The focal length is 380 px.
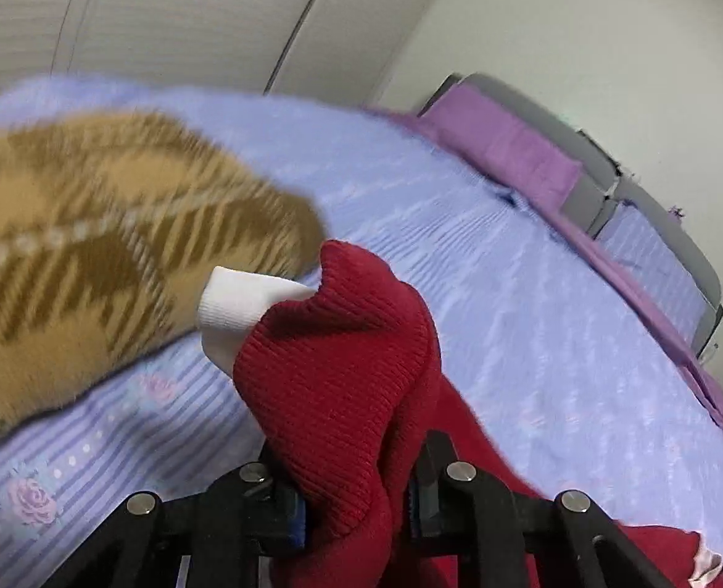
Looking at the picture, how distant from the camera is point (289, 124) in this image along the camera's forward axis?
533mm

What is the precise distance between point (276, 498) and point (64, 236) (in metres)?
0.124

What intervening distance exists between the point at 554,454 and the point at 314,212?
246mm

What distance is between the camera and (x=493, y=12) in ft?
5.219

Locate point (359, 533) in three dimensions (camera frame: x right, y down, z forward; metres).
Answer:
(0.000, 0.049, 0.066)

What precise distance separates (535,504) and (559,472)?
0.663 ft

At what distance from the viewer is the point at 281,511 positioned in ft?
0.220

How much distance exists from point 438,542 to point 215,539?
0.043 meters

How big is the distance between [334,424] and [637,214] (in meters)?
1.847

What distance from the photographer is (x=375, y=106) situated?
207.2cm

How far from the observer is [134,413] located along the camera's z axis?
0.136 meters

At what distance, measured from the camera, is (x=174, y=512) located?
0.207 ft

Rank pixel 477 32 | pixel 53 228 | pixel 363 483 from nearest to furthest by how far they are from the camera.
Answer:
1. pixel 363 483
2. pixel 53 228
3. pixel 477 32

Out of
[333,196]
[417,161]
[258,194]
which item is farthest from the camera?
[417,161]

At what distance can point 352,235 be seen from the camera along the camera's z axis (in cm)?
33.3

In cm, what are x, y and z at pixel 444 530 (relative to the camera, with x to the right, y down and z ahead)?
(1.7, 4.7, 6.4)

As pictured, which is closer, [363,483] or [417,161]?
[363,483]

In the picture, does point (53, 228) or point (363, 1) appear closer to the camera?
point (53, 228)

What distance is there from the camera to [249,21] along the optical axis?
1012 mm

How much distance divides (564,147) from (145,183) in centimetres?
179.7

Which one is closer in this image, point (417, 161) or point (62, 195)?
point (62, 195)

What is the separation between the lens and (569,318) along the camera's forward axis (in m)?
0.459

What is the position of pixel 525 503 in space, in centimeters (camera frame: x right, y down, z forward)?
(3.6, 4.5, 6.8)
